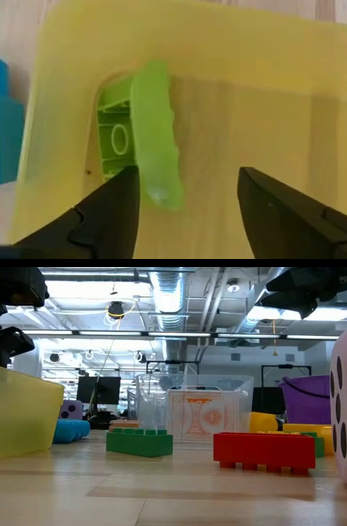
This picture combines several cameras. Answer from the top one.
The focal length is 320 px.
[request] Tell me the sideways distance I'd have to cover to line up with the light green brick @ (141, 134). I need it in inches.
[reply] Something like 0.7 in left.
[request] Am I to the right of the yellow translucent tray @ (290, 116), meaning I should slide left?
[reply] no
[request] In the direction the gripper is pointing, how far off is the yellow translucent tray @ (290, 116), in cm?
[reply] Around 7.3 cm forward.
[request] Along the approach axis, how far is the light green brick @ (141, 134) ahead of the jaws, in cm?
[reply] 0.8 cm ahead.
